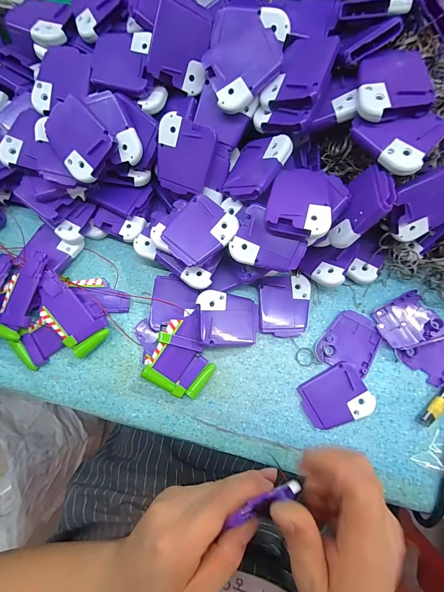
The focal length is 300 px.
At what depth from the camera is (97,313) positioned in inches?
11.82

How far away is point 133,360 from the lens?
0.985 ft

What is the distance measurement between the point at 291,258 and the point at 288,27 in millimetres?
192

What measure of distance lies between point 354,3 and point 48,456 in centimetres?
82.6

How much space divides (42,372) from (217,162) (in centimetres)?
26.8

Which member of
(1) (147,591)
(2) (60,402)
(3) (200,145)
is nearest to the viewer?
(1) (147,591)

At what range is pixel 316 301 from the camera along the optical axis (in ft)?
1.02

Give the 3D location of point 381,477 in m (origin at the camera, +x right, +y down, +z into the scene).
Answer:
(0.146, 0.166, 0.271)

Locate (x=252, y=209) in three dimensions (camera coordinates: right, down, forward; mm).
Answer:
(27, -76, 261)

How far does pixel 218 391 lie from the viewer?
292 millimetres

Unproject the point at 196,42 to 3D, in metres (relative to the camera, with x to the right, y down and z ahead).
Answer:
(-0.021, -0.217, 0.254)

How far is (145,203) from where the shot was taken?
1.009ft

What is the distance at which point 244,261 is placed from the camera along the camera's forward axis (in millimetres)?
264

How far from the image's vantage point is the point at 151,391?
294mm

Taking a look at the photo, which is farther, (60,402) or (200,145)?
(60,402)

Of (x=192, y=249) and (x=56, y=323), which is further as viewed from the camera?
(x=56, y=323)

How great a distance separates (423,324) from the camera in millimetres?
292

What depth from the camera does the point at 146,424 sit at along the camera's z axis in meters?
0.29

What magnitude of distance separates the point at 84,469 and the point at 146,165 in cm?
37.7

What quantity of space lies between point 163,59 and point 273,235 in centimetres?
17.9

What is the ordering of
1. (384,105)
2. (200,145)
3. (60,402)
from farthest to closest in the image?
(60,402) → (200,145) → (384,105)

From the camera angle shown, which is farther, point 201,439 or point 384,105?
point 201,439

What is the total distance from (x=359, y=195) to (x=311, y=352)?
15.1cm
